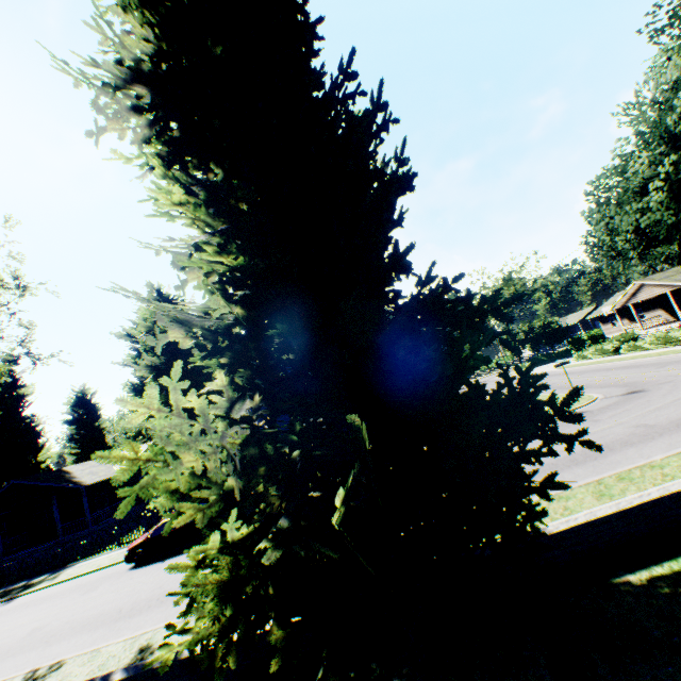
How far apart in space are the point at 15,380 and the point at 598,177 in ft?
194

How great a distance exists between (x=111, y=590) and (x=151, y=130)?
17599 millimetres

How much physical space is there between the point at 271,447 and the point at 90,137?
6536 mm

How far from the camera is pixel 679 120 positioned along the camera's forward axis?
20.8m

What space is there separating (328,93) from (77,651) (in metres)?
16.2

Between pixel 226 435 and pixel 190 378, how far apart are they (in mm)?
18649

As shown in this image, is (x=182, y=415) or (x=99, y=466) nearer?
(x=182, y=415)

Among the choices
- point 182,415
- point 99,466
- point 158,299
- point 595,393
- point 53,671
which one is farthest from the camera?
point 99,466

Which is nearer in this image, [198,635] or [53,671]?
[198,635]

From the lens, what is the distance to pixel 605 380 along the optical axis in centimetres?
2378

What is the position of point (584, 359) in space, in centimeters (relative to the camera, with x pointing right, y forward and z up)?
(2795, 3897, -213)

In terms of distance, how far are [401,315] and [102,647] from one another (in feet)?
40.6

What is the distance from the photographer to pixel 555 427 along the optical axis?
412 cm

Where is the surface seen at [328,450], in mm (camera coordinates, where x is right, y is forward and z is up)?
(-139, 3879, -1255)

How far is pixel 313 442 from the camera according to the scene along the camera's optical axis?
3.56 meters

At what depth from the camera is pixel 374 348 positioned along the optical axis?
557 centimetres

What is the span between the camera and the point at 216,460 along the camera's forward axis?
166 inches

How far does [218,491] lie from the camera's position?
4.94 meters

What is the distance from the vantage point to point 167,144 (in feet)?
20.5

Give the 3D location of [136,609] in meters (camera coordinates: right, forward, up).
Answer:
(-6.89, 11.52, -9.09)

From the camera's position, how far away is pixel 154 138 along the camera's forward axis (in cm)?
666

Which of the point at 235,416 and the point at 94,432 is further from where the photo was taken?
the point at 94,432

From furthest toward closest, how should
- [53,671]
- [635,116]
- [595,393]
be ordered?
[635,116] → [595,393] → [53,671]
